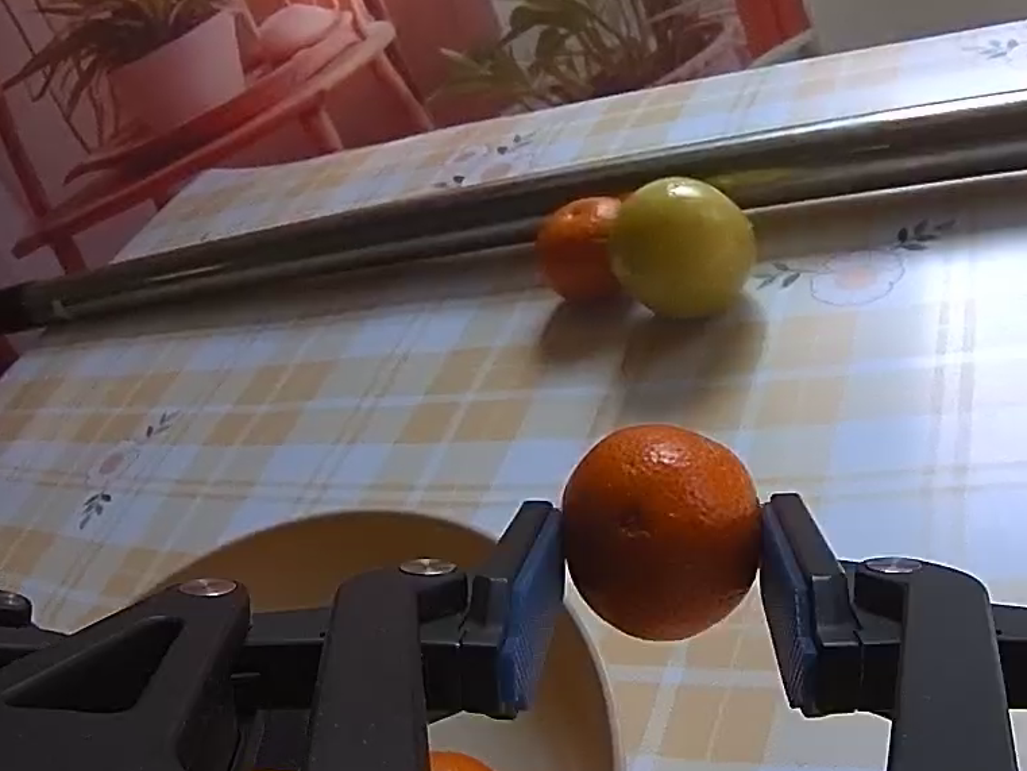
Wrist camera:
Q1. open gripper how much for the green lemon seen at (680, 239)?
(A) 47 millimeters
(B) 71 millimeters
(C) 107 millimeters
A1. (A) 47 millimeters

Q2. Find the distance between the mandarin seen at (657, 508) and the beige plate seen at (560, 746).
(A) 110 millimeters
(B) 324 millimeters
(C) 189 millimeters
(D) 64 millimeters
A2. (A) 110 millimeters

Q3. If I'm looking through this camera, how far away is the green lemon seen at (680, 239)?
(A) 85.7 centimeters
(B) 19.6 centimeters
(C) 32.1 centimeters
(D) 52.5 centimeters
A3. (C) 32.1 centimeters

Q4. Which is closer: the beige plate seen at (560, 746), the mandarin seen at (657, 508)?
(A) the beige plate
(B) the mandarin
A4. (B) the mandarin

